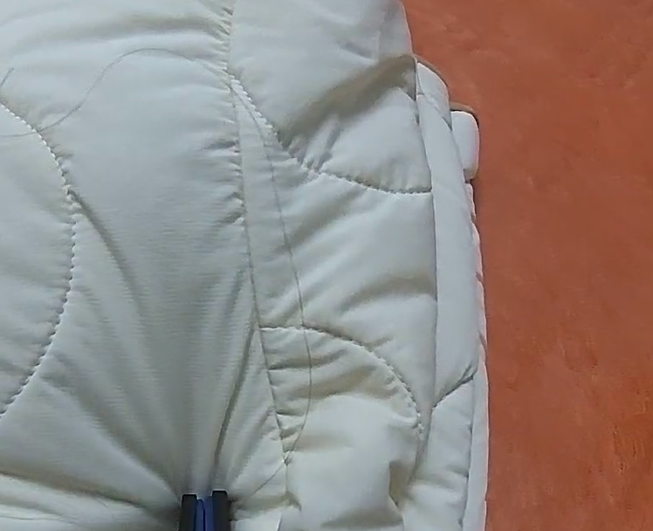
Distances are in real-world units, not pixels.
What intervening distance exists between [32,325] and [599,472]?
16.5 cm

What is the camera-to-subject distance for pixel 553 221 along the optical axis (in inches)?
8.53

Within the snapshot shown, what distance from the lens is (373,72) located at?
0.130 metres

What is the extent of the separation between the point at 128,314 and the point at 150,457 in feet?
0.095

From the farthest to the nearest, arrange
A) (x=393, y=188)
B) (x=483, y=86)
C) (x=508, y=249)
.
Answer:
1. (x=483, y=86)
2. (x=508, y=249)
3. (x=393, y=188)

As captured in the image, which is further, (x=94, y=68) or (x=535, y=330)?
(x=535, y=330)

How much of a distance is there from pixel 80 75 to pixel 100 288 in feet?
0.168

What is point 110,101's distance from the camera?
0.107 metres

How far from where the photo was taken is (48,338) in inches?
3.70

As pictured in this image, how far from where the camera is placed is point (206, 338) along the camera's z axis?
102 millimetres

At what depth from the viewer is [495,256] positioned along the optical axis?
203 millimetres

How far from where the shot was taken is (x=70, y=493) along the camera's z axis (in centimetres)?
9.3

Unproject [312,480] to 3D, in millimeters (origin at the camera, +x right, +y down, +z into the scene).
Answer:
(-2, 41, 100)

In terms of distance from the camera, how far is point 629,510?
140 millimetres

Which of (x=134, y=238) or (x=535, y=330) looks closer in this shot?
(x=134, y=238)

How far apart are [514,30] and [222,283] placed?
1.065 feet

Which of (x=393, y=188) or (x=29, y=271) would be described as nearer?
(x=29, y=271)

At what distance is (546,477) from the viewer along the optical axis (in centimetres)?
14.9

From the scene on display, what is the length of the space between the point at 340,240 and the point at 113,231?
46 mm

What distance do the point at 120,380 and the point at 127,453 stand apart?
1.5 centimetres

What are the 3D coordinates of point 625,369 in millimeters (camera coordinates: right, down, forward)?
(110, 30, 172)

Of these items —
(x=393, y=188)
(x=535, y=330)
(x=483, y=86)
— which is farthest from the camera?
(x=483, y=86)

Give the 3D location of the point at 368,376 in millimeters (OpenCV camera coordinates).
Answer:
(9, 22, 108)
